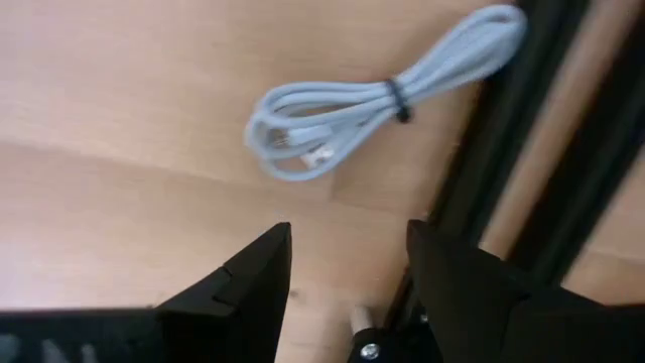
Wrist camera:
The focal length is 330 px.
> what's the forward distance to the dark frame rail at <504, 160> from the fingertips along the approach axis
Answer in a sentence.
The fingertips would come level with the dark frame rail at <504, 160> after a forward move of 0.047 metres.
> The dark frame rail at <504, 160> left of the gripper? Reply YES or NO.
NO
